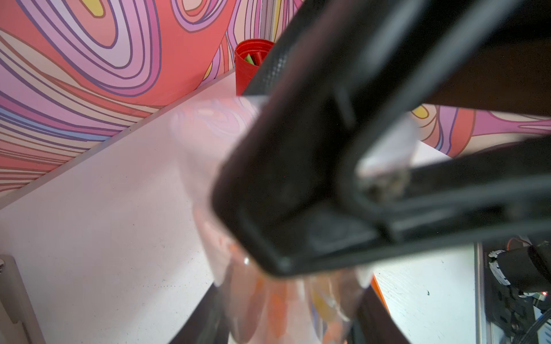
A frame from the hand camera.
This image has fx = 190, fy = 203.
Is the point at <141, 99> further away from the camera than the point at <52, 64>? Yes.
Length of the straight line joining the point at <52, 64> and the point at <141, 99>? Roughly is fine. 14 cm.
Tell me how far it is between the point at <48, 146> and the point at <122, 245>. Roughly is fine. 23 cm.
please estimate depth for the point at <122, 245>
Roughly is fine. 29 cm.
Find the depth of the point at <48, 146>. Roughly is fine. 34 cm.
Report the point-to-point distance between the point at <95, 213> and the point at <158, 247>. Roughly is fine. 12 cm.
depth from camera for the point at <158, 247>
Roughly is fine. 30 cm.
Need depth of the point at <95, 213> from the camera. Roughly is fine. 31 cm.
